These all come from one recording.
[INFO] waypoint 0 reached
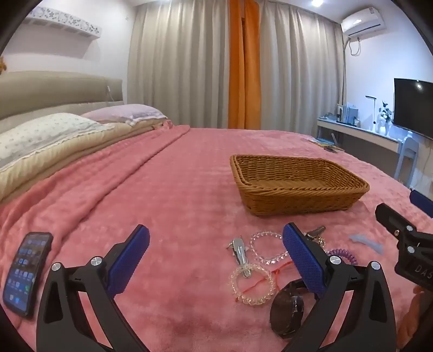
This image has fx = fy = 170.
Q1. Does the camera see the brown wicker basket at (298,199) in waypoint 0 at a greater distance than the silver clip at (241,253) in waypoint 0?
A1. yes

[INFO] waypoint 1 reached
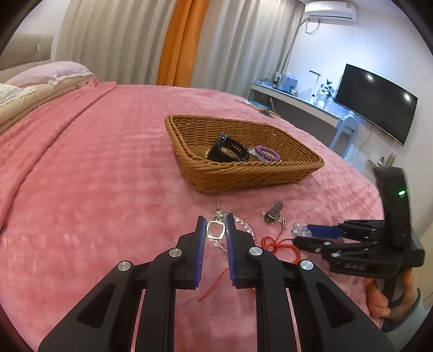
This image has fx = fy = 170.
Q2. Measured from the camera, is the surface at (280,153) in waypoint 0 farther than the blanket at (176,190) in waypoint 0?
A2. yes

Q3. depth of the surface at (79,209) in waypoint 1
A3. 14.7 cm

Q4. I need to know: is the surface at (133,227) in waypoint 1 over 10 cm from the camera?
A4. yes

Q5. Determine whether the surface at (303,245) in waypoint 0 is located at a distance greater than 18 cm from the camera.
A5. no

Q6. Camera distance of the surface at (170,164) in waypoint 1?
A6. 26.7 cm

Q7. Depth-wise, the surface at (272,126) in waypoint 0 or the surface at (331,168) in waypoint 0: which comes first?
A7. the surface at (331,168) in waypoint 0

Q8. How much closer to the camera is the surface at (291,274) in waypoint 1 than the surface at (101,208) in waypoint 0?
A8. 19.0 cm

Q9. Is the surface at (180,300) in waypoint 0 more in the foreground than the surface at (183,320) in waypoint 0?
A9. no

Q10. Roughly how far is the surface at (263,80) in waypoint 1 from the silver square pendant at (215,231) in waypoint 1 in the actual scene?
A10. 231.7 cm

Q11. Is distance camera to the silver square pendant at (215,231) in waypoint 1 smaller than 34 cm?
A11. yes

